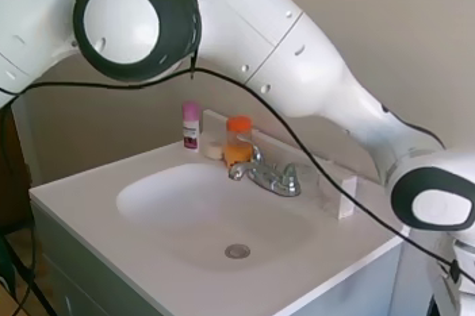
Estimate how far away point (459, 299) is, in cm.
65.9
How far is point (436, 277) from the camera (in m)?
0.791
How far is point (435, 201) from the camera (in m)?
0.628
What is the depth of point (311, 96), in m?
0.576
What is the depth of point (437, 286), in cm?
77.6
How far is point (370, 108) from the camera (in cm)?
69.6
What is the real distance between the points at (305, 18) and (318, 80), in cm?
6.4
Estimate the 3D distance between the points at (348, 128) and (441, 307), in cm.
27.9
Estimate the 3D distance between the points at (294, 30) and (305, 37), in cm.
1.3
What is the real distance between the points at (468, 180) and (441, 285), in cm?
19.0
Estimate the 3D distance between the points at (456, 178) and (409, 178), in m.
0.054
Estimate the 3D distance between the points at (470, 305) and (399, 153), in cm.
21.1
